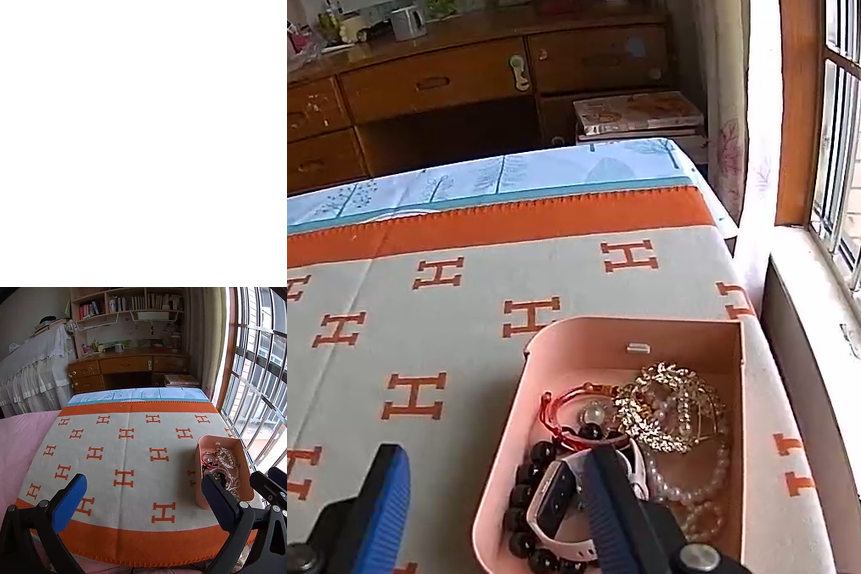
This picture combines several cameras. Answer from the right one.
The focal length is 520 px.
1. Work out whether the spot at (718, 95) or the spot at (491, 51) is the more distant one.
The spot at (491, 51)
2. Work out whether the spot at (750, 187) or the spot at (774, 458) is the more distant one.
The spot at (750, 187)
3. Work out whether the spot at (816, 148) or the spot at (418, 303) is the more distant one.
The spot at (816, 148)
